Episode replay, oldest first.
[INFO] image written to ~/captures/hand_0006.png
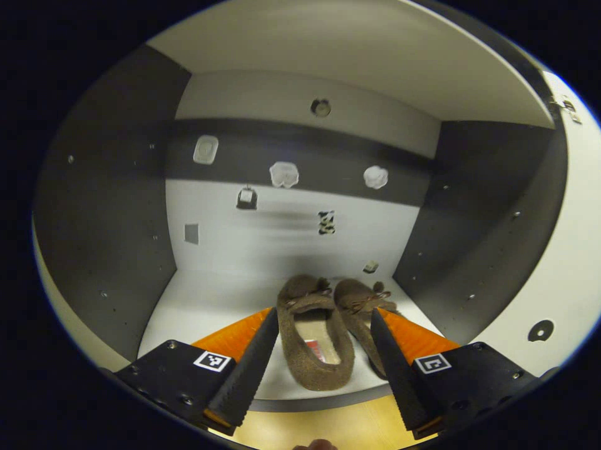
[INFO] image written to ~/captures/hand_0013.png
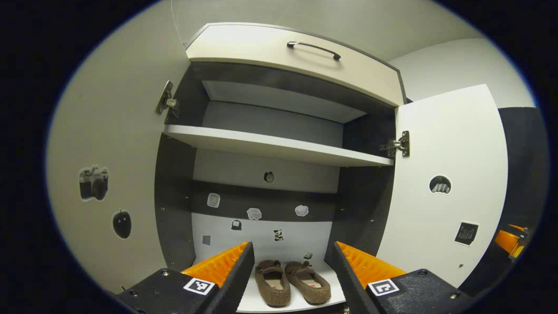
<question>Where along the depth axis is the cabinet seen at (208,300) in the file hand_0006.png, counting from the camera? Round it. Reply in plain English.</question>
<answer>Looks like 30 cm.</answer>
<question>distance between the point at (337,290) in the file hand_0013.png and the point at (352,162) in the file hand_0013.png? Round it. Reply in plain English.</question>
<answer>Somewhere around 42 cm.</answer>
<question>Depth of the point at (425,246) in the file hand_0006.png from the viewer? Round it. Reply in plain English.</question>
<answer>Around 33 cm.</answer>
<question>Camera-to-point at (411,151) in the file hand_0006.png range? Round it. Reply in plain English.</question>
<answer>Roughly 28 cm.</answer>
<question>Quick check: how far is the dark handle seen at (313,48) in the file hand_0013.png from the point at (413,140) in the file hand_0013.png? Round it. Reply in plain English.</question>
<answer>30 cm or so.</answer>
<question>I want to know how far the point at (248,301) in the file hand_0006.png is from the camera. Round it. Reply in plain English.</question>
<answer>Around 32 cm.</answer>
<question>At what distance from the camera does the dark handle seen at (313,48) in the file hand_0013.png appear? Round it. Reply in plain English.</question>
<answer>Close to 28 cm.</answer>
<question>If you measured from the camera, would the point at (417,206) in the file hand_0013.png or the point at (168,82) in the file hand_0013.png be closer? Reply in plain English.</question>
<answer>Should be the point at (168,82) in the file hand_0013.png.</answer>
